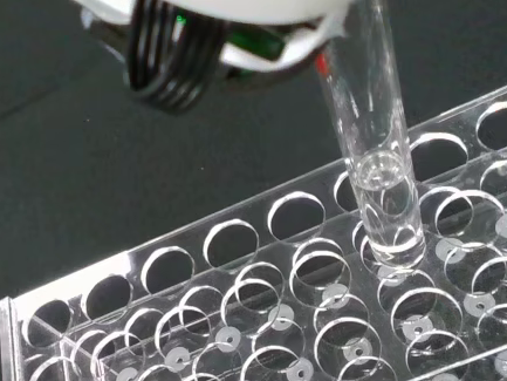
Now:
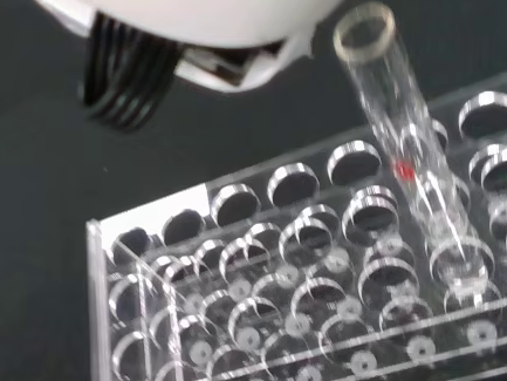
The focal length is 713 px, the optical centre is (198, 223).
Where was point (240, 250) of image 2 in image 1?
[175, 316]
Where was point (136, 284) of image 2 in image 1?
[58, 365]
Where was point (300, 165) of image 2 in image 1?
[237, 221]
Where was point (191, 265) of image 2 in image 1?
[121, 337]
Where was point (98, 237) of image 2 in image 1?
[12, 315]
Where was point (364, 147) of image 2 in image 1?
[304, 197]
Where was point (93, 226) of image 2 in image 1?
[5, 304]
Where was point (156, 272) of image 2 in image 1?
[81, 347]
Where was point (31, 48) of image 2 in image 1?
out of view
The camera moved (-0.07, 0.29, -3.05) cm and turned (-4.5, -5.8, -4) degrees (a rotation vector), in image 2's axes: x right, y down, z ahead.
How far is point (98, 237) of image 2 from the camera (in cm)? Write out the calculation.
Same point in image 1: (12, 315)
Lens distortion: small
Corrected for the turn = (12, 315) rotated by (4.5, 5.8, 4) degrees = (84, 247)
Disparity in x = 84 - 98 = -14 px
Pixels from centre = 84 - 198 = -114 px
Depth = (focal length × move right - pixels from centre × move ahead) / disparity = (713 × (-0.07) - (-114) × (-3.05)) / (-14) = (-49.91 - 347.7) / (-14) = -397.61 / (-14) = 28.4 cm
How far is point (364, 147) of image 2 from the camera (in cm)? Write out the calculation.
Same point in image 1: (304, 197)
Lens distortion: small
Corrected for the turn = (304, 197) rotated by (4.5, 5.8, 4) degrees = (384, 150)
Disparity in x = 384 - 364 = 20 px
Pixels from centre = 384 - 198 = 186 px
Depth = (focal length × move right - pixels from centre × move ahead) / disparity = (713 × (-0.07) - 186 × (-3.05)) / 20 = (-49.91 - (-567.3)) / 20 = 517.39 / 20 = 25.9 cm
